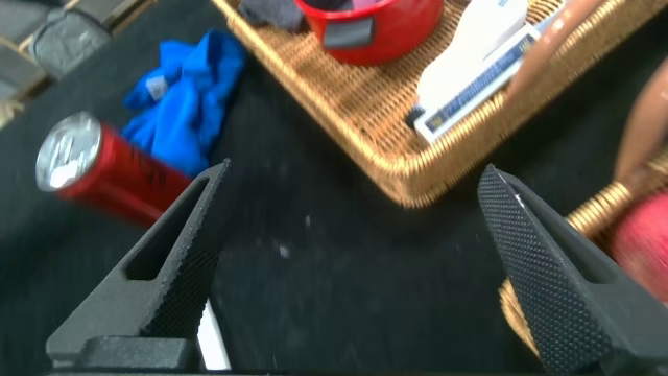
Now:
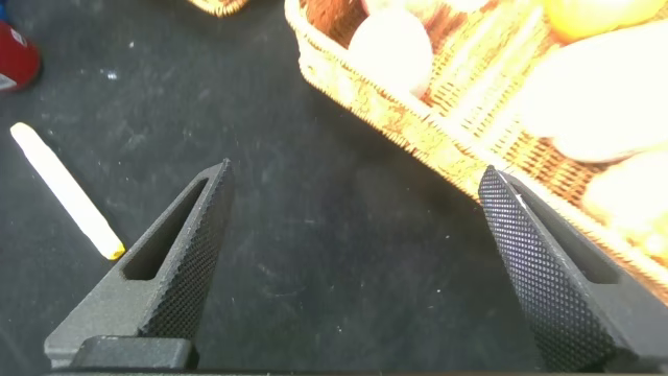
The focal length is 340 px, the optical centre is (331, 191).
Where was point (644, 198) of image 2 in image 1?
out of view
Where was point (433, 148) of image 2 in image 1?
out of view
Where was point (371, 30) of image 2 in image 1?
hidden
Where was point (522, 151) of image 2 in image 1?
out of view
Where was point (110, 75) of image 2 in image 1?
[282, 250]
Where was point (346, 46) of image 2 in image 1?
hidden
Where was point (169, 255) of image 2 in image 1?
on the gripper
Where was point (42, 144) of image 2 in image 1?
[210, 319]
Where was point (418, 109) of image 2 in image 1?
out of view
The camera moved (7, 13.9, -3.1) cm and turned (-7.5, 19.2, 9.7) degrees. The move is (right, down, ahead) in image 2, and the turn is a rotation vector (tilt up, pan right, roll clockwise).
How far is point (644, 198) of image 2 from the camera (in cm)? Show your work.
In image 1: out of view, so can't triangulate
Estimated depth ≈ 19.0 cm
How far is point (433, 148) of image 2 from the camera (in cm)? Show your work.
In image 1: out of view, so can't triangulate
Estimated depth ≈ 24.3 cm
